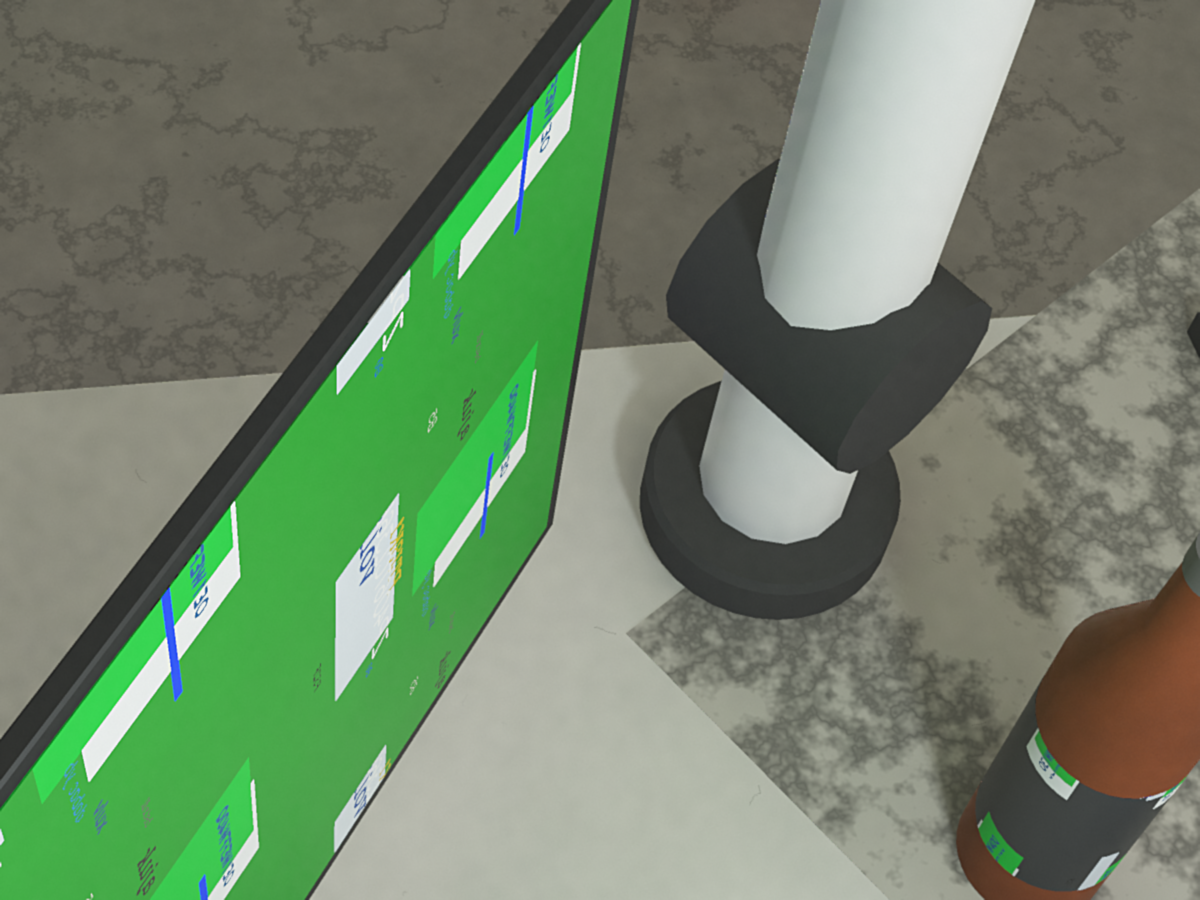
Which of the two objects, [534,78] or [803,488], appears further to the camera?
[803,488]

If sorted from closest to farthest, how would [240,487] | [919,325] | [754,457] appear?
[240,487] → [919,325] → [754,457]

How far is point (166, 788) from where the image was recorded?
65.9 cm

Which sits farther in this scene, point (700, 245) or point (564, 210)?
point (700, 245)

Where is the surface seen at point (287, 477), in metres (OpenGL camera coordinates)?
(-0.089, -0.008, -0.628)

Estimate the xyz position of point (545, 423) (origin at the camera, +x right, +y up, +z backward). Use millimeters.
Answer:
(-22, 11, -910)

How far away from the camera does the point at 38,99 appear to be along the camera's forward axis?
7.955 ft

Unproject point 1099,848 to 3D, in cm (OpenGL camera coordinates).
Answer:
(23.0, -18.4, -102.0)

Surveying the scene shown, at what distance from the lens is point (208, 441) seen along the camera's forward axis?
1199 mm

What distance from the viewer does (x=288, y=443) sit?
2.017ft

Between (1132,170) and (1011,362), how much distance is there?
4.368 feet

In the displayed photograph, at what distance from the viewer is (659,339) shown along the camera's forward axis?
2335 millimetres

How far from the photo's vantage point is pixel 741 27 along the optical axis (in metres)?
2.592

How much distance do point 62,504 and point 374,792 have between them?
1.047 ft

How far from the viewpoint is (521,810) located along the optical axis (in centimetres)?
110.2

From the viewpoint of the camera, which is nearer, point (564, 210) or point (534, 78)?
point (534, 78)

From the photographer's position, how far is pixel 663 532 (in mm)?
1162

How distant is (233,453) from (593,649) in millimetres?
579

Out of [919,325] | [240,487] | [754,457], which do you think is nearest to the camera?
[240,487]

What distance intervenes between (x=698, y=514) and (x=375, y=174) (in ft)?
4.363

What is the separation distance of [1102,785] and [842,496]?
237 mm

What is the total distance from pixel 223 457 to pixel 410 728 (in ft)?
1.219

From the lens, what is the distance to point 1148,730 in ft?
3.058
